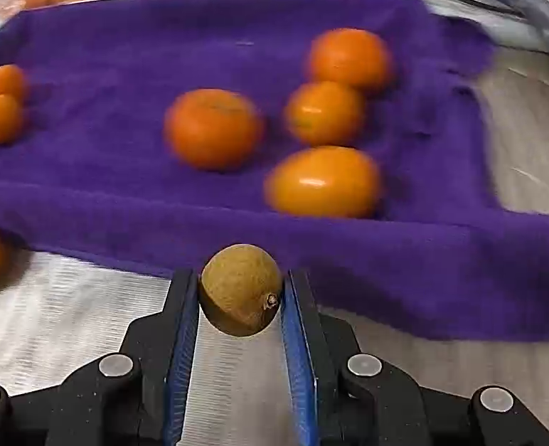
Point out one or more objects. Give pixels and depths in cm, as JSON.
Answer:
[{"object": "purple towel", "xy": [118, 199], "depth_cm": 15.1}, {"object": "small brownish-green fruit", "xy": [240, 289], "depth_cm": 11.0}]

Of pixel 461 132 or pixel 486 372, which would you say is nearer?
pixel 486 372

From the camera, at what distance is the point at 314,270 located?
0.149m

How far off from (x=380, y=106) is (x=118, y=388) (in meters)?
0.193

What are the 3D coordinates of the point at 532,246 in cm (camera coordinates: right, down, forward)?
(8.9, 1.0, 13.3)

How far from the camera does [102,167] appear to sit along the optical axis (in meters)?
0.212

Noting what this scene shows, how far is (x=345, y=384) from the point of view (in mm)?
81

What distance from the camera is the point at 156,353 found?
0.277 feet

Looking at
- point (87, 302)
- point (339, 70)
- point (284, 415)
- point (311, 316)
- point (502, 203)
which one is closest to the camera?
point (311, 316)

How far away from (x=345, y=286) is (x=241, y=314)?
0.053 m

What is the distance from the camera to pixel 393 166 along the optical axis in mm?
197

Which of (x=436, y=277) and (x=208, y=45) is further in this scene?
(x=208, y=45)

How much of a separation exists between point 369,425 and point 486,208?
0.094 m

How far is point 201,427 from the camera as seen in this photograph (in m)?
0.133

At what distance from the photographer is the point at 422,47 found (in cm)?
21.9

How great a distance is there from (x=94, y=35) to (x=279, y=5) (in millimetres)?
147

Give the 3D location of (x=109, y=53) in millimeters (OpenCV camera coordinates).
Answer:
(-122, -123, 290)

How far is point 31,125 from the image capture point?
24.2 centimetres
